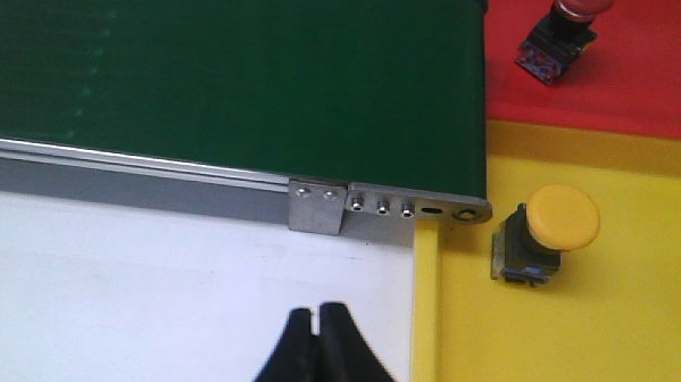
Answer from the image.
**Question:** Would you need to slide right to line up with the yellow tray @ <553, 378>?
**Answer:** Yep.

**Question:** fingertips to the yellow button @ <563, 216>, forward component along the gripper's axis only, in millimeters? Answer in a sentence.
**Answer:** Measured along the approach axis, the fingertips are short of the yellow button @ <563, 216> by 177 mm.

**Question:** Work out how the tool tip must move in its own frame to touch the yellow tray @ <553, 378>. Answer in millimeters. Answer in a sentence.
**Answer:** Move 137 mm to the right, 145 mm down and 177 mm forward.

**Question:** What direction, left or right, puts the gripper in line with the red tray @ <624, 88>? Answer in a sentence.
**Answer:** With the gripper as reference, the red tray @ <624, 88> sits to the right.

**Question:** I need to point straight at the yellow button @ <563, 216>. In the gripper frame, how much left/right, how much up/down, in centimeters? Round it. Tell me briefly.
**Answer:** It's 13 cm to the right and 4 cm down.

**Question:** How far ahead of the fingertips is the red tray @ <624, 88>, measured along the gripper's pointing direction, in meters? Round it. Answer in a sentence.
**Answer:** The gripper's remaining advance to be level with the red tray @ <624, 88> is 0.33 m.

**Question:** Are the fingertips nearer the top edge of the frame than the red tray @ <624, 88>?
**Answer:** Nope.

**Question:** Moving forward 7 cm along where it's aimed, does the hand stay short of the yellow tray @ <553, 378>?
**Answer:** Yep.

